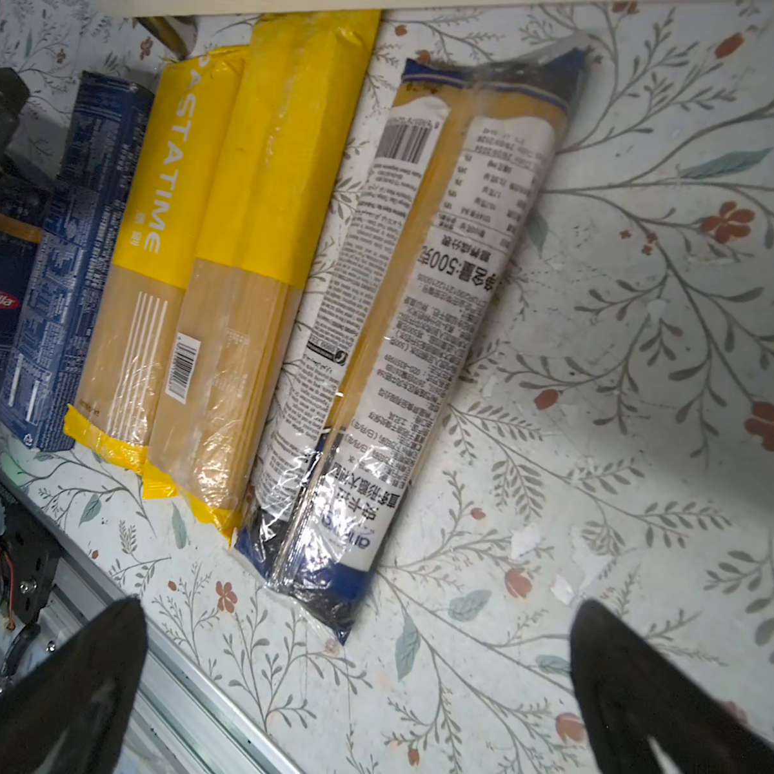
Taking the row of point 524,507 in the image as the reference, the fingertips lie below it.
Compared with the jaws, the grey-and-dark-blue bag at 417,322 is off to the right.
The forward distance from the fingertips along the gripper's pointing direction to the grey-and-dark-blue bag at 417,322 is 5 in.
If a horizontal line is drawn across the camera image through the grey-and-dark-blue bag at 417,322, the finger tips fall below it.
